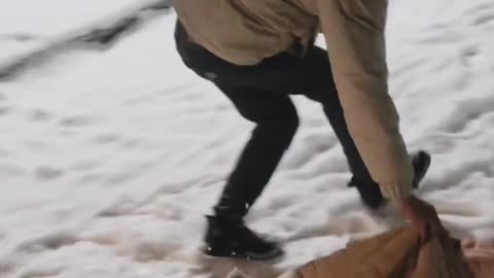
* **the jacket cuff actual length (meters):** 0.10
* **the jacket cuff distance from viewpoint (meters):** 4.74
